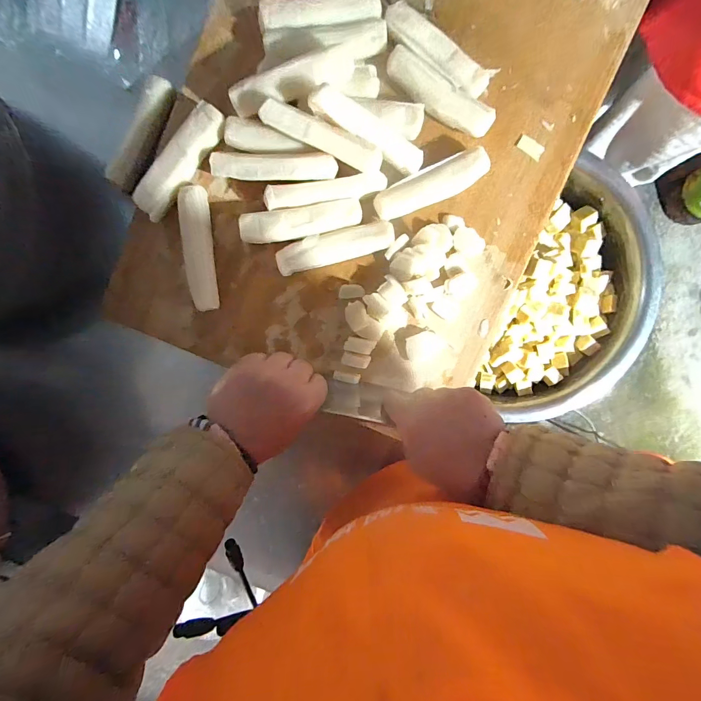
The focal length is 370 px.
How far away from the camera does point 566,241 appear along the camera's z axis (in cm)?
69.8

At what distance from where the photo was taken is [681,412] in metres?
1.201

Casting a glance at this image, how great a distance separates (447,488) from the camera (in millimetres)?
307

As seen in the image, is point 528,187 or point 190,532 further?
point 528,187

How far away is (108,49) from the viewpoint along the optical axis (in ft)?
1.435

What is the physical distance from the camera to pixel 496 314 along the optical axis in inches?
17.05

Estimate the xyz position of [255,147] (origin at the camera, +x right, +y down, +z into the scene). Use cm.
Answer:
(-10.0, -21.4, 39.5)

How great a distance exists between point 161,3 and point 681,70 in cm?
63.4

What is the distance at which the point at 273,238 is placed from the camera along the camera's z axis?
1.341 feet

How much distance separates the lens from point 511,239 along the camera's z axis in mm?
429

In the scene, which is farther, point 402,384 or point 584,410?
point 584,410

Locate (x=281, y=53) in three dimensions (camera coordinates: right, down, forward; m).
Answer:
(-0.072, -0.309, 0.390)

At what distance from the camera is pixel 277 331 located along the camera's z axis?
1.428 feet

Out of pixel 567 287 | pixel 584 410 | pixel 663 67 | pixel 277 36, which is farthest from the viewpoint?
pixel 584 410

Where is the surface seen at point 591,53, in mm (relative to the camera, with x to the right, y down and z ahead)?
(267, -329, 414)

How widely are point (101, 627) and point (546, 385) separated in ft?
2.366

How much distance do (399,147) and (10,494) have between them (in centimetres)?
61.6

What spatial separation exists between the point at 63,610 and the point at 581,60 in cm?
66.2

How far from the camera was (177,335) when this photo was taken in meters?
0.442

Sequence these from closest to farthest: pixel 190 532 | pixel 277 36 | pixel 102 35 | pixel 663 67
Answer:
pixel 190 532
pixel 277 36
pixel 102 35
pixel 663 67

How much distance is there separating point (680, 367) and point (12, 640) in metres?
1.585

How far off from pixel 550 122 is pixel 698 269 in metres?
1.162

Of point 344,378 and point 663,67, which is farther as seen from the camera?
point 663,67
